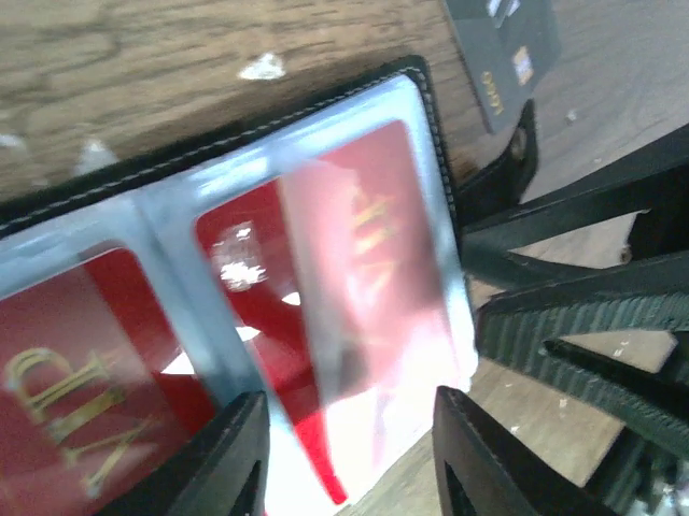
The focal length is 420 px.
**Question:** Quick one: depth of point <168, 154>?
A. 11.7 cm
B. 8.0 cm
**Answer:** B

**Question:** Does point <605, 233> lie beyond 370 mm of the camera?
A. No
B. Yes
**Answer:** A

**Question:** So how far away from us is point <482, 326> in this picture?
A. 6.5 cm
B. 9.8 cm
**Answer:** B

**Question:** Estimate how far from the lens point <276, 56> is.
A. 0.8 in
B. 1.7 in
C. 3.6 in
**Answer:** C

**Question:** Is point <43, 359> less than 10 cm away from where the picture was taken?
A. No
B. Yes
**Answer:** B

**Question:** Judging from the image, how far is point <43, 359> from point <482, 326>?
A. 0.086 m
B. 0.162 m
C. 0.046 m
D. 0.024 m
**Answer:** A

